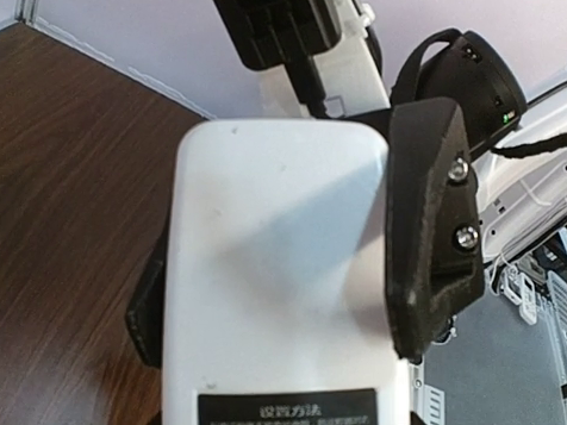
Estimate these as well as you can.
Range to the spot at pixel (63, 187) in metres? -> 0.392 metres
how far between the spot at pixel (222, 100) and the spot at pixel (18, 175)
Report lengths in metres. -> 0.343 metres
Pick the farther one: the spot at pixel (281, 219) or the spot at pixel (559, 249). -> The spot at pixel (559, 249)
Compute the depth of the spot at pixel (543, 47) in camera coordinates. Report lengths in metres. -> 0.471 metres
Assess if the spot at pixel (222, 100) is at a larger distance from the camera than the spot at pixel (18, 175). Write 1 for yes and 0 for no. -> 1
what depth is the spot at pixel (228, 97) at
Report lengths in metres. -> 0.615 metres
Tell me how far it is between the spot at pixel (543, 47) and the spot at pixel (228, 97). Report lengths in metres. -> 0.493 metres
